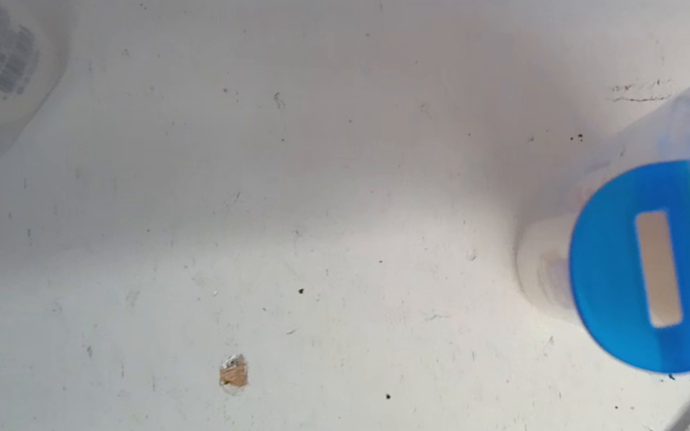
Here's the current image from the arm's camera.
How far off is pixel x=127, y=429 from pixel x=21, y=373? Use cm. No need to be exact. Roughly 4 cm.
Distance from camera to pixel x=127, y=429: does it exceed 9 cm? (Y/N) Y.
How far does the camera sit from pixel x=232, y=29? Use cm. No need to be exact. Roughly 23 cm.
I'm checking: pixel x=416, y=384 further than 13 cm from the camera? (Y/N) Y.
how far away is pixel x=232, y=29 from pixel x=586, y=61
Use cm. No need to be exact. Roughly 15 cm.
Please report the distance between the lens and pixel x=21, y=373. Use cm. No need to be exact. Roughly 22 cm.
